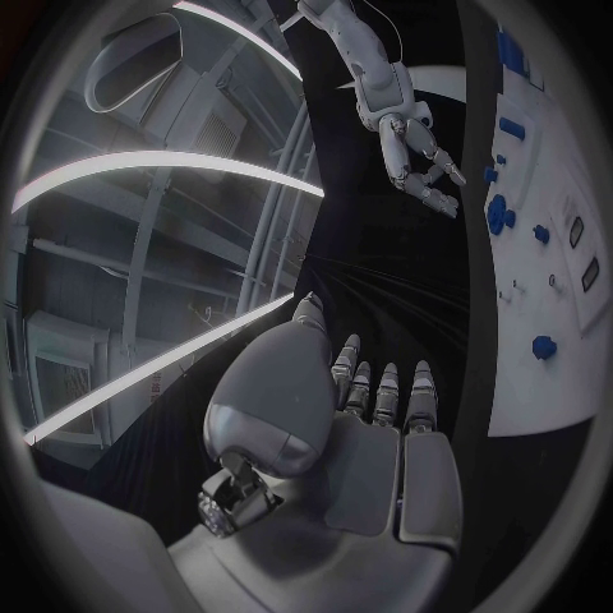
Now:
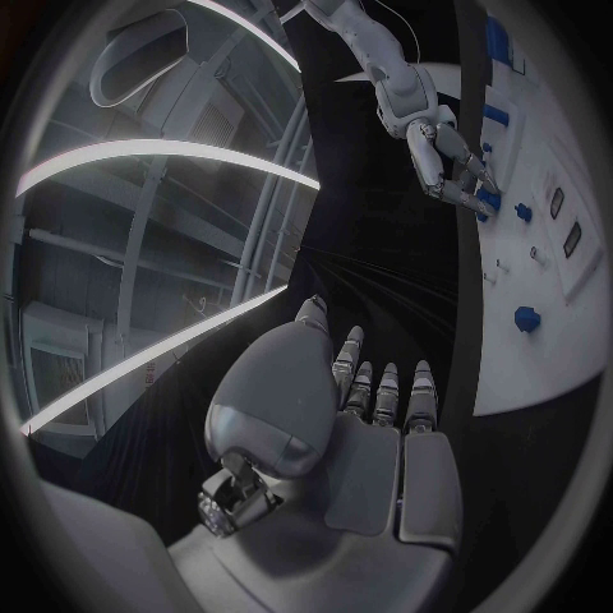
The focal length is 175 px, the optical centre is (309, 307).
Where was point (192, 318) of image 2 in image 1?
[198, 328]
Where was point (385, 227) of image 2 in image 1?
[390, 234]
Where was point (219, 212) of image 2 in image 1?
[223, 222]
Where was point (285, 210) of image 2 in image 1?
[289, 218]
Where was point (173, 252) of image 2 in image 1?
[178, 262]
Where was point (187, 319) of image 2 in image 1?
[192, 329]
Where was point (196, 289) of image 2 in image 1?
[201, 298]
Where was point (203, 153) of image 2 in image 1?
[207, 164]
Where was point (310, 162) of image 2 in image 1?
[314, 170]
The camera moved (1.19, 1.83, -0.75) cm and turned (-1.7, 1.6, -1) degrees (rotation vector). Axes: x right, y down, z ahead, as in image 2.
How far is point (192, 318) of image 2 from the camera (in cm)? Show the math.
Same point in image 1: (198, 328)
Lens distortion: too large to triangulate
Estimated depth ~ 225.6 cm
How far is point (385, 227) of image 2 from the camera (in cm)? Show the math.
Same point in image 1: (390, 234)
Lens distortion: too large to triangulate
Estimated depth ~ 119.0 cm
